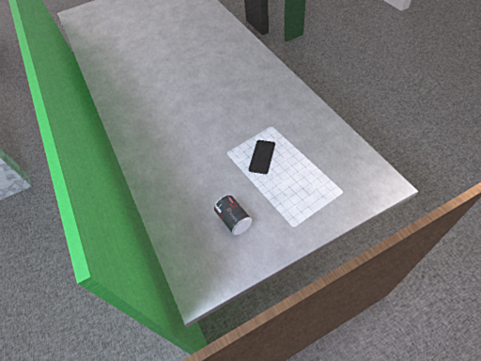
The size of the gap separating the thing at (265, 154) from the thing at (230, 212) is 14 cm.
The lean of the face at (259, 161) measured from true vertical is 90°.
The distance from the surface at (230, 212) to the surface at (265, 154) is 30 cm.
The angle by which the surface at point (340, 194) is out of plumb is 89°.
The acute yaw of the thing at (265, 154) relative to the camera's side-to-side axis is 75°.
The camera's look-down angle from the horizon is 55°.
